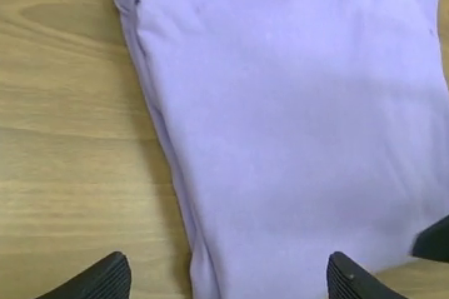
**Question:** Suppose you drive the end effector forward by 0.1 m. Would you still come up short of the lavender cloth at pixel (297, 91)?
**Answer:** yes

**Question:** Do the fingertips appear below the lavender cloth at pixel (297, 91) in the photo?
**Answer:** yes

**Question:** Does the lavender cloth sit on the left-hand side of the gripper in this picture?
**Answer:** no

